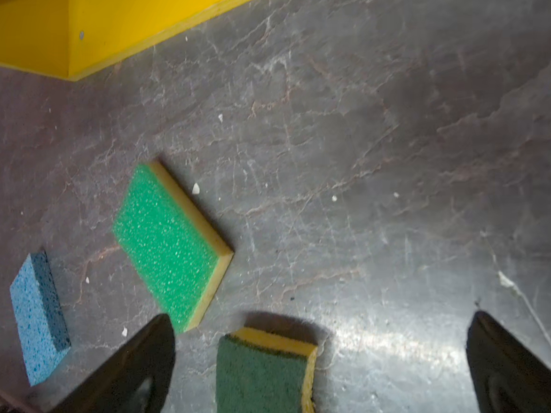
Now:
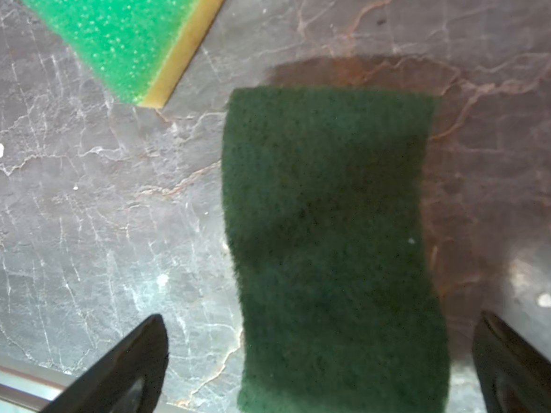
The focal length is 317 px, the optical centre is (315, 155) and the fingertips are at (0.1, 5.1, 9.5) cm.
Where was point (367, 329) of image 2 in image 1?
out of view
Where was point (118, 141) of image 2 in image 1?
[178, 339]
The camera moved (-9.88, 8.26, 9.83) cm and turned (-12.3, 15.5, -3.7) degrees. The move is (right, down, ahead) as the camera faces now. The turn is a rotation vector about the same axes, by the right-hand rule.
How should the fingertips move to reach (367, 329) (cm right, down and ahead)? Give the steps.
Match in image 1: out of view, so can't triangulate
Estimated depth ≈ 9.9 cm
Right of the camera ≈ 1.6 cm
Down from the camera ≈ 5.1 cm
Offset = (right, down, depth) − fingertips = (1.6, 5.1, 9.9) − (0.1, 5.1, 9.5) = (1.5, 0.0, 0.4) cm
Would the fingertips close on that exact spot? yes
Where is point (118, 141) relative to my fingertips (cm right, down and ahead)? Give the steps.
Match in image 1: (178, 339)
Lens distortion: small, but non-square pixels can throw off triangulation
Estimated depth ≈ 14.4 cm
Right of the camera = (x − centre x) × depth / focal length = (118 − 315) × 14.4 / 317 = -8.9 cm
Down from the camera = (y − centre y) × depth / focal length = (141 − 155) × 14.4 / 317 = -0.6 cm
Offset = (right, down, depth) − fingertips = (-8.9, -0.6, 14.4) − (0.1, 5.1, 9.5) = (-9.0, -5.7, 4.9) cm
Would the fingertips close on that exact spot? no
